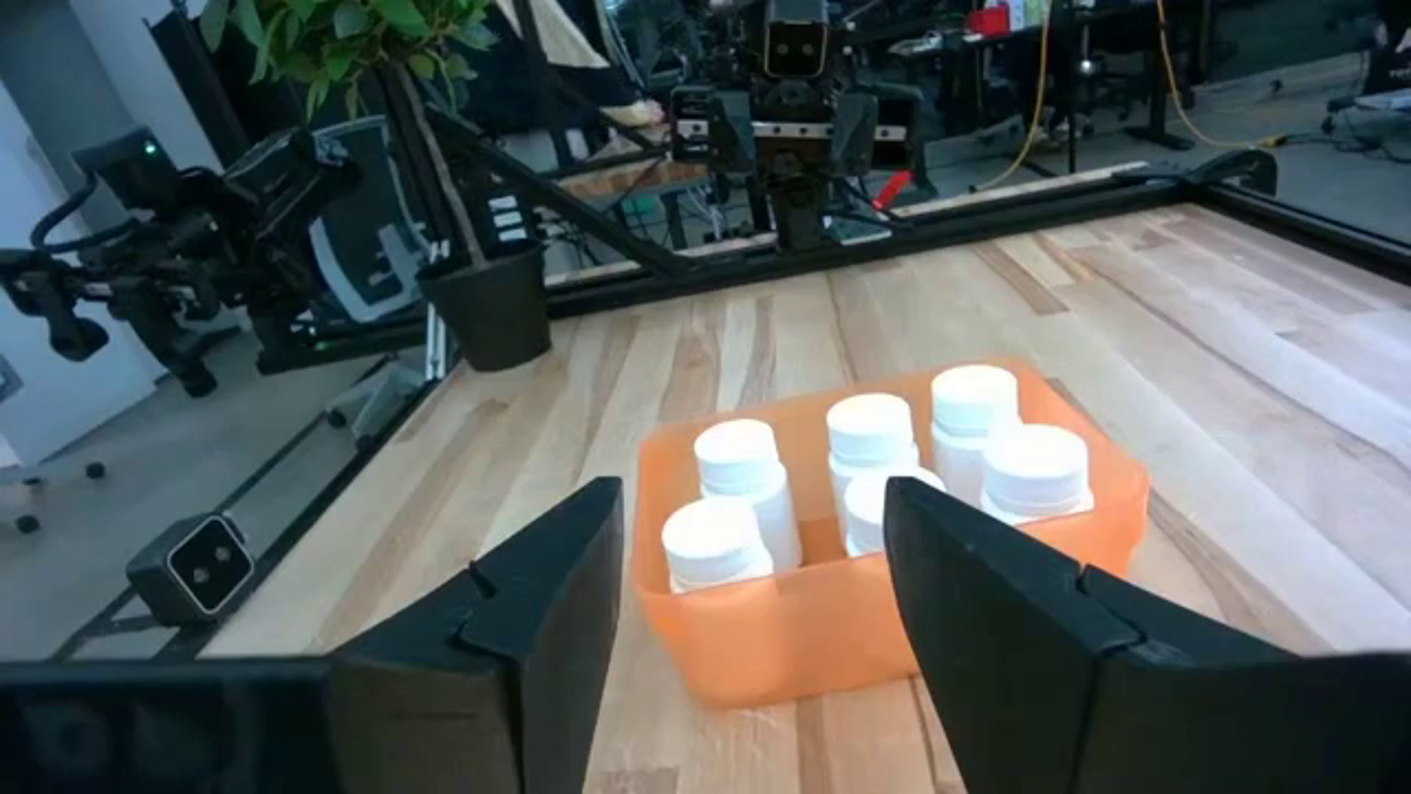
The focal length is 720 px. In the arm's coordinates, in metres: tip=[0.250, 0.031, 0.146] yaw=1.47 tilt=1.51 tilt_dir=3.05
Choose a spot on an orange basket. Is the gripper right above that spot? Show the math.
Orange basket: at (781, 638)
Going straight down, the gripper lands: below the image
Gap right in the image ≈ -0.015 m
Gap up in the image ≈ 0.105 m
Image right, in the arm's axes = (cos(yaw), sin(yaw)) = (cos(1.47), sin(1.47)) = (0.101, 0.995)
Image up, in the arm's axes = (-sin(yaw), cos(yaw)) = (-0.995, 0.101)
Move = gap right * image right + gap up * image up = -0.015 * (0.101, 0.995) + 0.105 * (-0.995, 0.101) = (-0.106, -0.004) m
Goal = tip + move = (0.250, 0.031) + (-0.106, -0.004) = (0.144, 0.027) m
Distance to move = sqrt((-0.106)^2 + (-0.004)^2) = 0.106 m
Lined up (within 0.02 m)? 0.106 >= 0.02, so no
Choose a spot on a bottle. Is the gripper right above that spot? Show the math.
Bottle: at (737, 451)
Going straight down, the gripper lands: below the image
Gap right in the image ≈ -0.015 m
Gap up in the image ≈ 0.144 m
Image right, in the arm's axes = (cos(yaw), sin(yaw)) = (cos(1.47), sin(1.47)) = (0.101, 0.995)
Image up, in the arm's axes = (-sin(yaw), cos(yaw)) = (-0.995, 0.101)
Move = gap right * image right + gap up * image up = -0.015 * (0.101, 0.995) + 0.144 * (-0.995, 0.101) = (-0.145, 0.000) m
Goal = tip + move = (0.250, 0.031) + (-0.145, 0.000) = (0.105, 0.031) m
Distance to move = sqrt((-0.145)^2 + 0.000^2) = 0.145 m
Lined up (within 0.02 m)? 0.145 >= 0.02, so no
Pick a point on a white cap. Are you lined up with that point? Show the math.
White cap: at (869, 417)
Going straight down, the gripper lands: below the image
Gap right in the image ≈ 0.035 m
Gap up in the image ≈ 0.143 m
Image right, in the arm's axes = (cos(yaw), sin(yaw)) = (cos(1.47), sin(1.47)) = (0.101, 0.995)
Image up, in the arm's axes = (-sin(yaw), cos(yaw)) = (-0.995, 0.101)
Move = gap right * image right + gap up * image up = 0.035 * (0.101, 0.995) + 0.143 * (-0.995, 0.101) = (-0.139, 0.049) m
Goal = tip + move = (0.250, 0.031) + (-0.139, 0.049) = (0.111, 0.080) m
Distance to move = sqrt((-0.139)^2 + 0.049^2) = 0.147 m
Lined up (within 0.02 m)? 0.147 >= 0.02, so no
